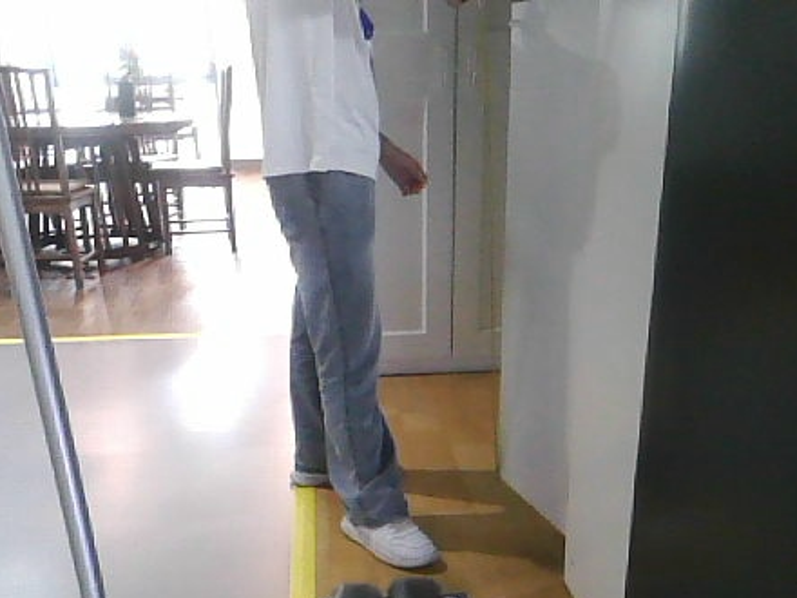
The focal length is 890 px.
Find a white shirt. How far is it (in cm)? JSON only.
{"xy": [314, 53], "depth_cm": 169.6}
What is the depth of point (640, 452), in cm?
126.0
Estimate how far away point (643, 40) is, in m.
1.279
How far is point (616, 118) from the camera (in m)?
1.396
